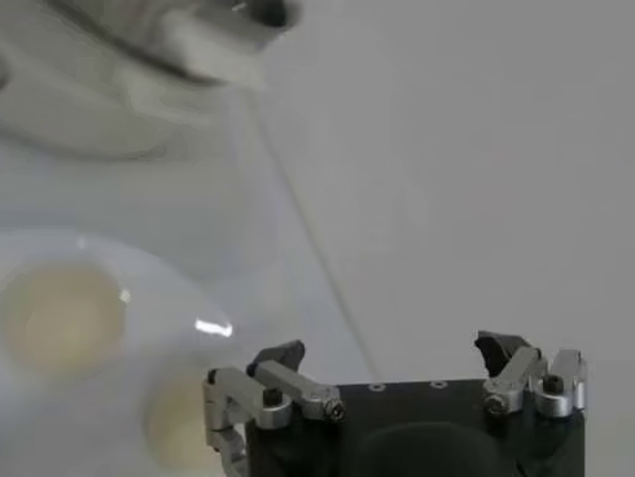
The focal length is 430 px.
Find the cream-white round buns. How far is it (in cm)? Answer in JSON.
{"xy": [58, 318], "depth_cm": 32.8}
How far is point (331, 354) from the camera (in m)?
0.598
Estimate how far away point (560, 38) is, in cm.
46.3
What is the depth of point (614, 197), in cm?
44.5
